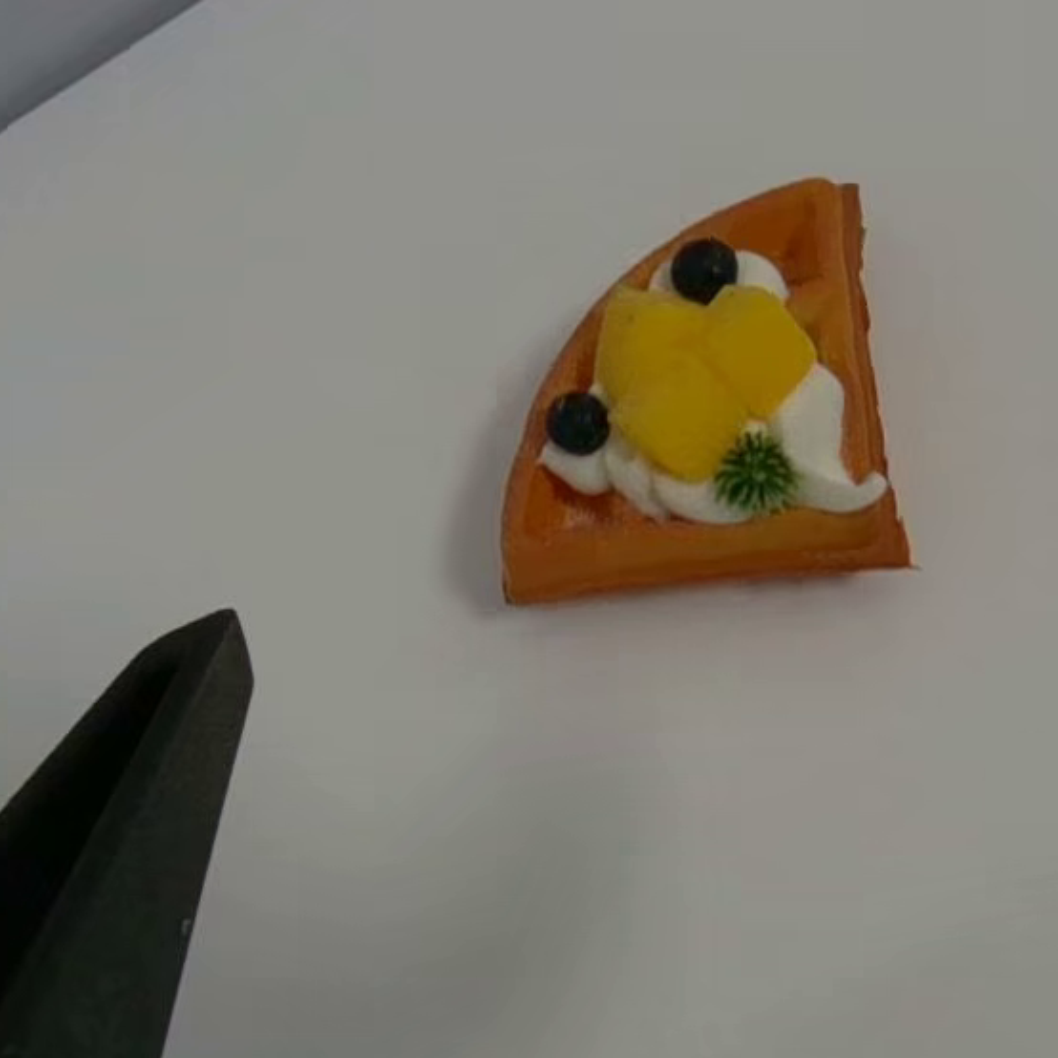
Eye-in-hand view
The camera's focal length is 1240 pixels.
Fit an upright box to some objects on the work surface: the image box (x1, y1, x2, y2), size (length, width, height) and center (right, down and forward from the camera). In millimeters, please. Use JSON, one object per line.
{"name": "waffle slice with fruit", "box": [502, 180, 909, 603], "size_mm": [81, 78, 54], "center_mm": [34, -27, 266]}

